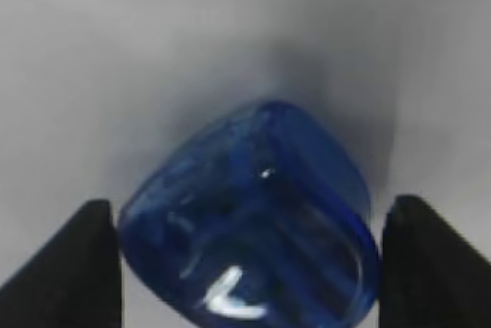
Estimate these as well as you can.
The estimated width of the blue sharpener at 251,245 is 0.04 meters.
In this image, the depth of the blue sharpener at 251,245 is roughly 0.12 meters.
